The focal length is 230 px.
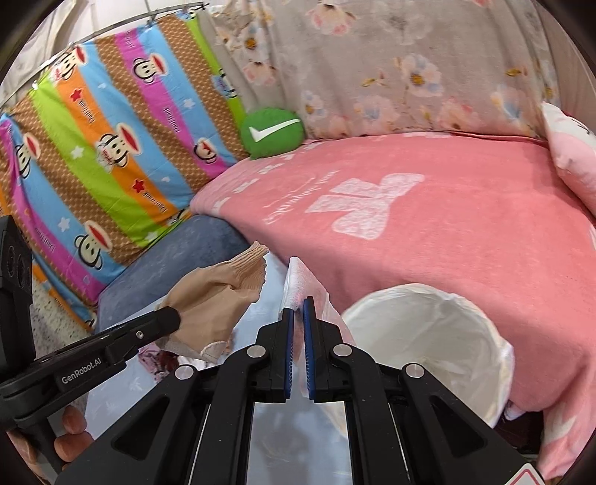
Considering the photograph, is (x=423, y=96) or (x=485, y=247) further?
(x=423, y=96)

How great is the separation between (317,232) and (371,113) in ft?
2.297

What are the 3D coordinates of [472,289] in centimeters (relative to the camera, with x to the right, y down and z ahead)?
(23.5, 5.2, 24.7)

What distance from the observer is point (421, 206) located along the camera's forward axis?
41.1cm

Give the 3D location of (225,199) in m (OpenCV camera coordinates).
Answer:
(-0.290, -0.199, 0.854)

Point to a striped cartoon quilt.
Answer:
(104, 149)

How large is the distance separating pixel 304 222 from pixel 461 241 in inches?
12.84

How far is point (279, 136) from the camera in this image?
1123mm

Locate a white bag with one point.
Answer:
(428, 335)

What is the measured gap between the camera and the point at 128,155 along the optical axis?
751 mm

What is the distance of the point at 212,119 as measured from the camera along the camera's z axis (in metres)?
1.008

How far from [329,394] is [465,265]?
0.312m

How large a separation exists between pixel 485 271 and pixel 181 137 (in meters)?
1.221

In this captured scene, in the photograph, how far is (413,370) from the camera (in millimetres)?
65

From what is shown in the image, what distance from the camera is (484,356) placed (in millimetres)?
215

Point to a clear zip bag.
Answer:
(298, 278)

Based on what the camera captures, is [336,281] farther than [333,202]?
No

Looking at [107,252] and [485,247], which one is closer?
[485,247]

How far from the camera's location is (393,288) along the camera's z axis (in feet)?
1.051

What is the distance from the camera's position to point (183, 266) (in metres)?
0.754
